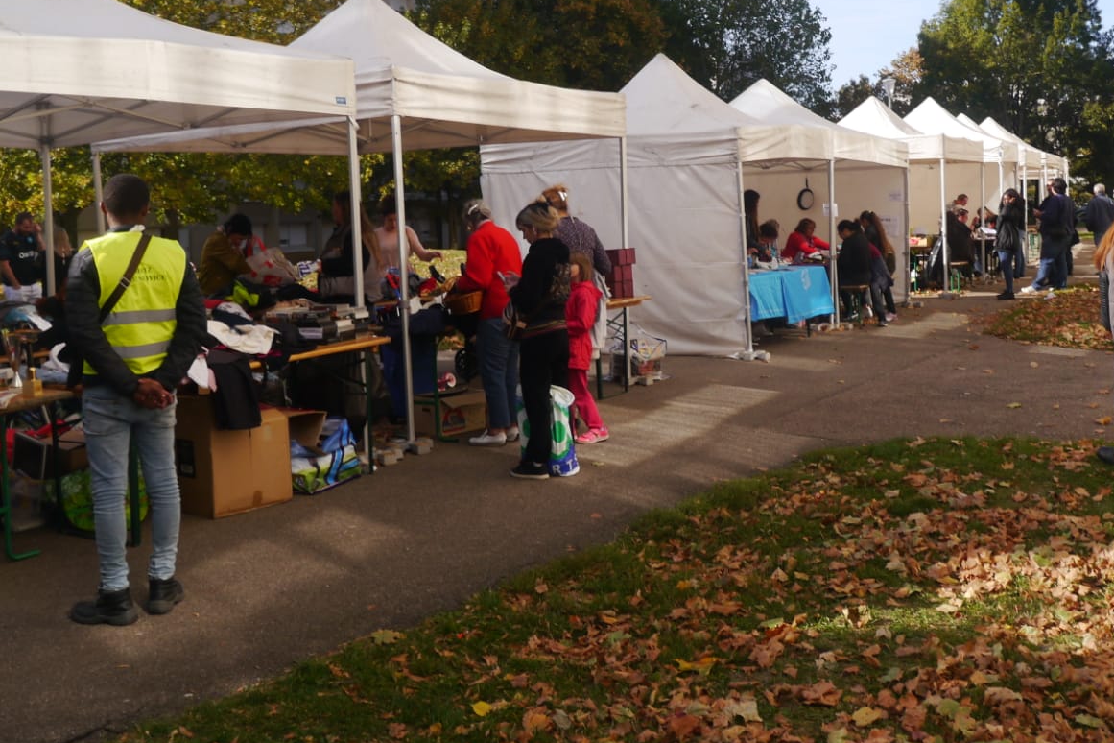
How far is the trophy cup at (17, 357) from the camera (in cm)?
618.4
